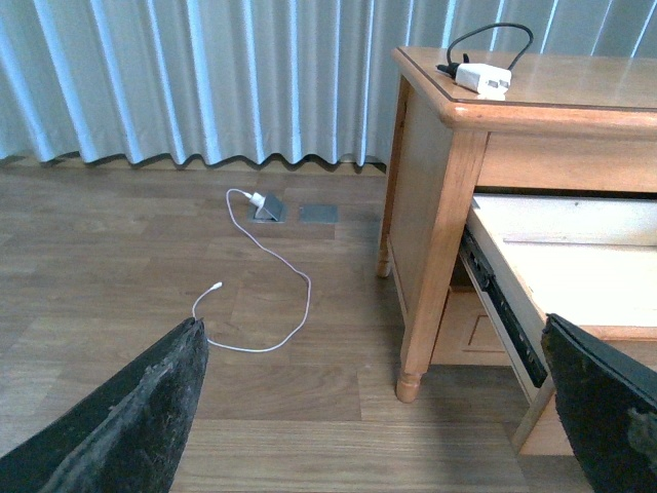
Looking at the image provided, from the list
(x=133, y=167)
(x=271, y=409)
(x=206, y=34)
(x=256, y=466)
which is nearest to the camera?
(x=256, y=466)

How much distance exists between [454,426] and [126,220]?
3.448 ft

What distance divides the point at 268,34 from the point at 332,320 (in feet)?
3.189

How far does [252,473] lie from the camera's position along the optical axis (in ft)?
1.969

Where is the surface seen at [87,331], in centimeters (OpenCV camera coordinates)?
(-49.7, 16.3, 84.1)

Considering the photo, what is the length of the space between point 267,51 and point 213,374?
106.3 centimetres

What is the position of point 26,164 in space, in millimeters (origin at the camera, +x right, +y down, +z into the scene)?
(-1147, -333, 1540)

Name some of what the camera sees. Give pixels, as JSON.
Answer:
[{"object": "long white cable", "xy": [309, 287]}]

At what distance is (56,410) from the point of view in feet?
2.244

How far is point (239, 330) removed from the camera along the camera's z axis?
2.805ft

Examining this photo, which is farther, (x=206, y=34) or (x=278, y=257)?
(x=206, y=34)

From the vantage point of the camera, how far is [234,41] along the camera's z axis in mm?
1316

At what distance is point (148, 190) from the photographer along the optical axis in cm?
139.1

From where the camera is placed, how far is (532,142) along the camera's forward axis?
1.410ft

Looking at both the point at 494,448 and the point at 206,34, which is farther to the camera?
the point at 206,34

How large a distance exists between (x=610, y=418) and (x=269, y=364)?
744 mm

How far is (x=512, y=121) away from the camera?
15.95 inches

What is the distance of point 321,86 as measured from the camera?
4.640 ft
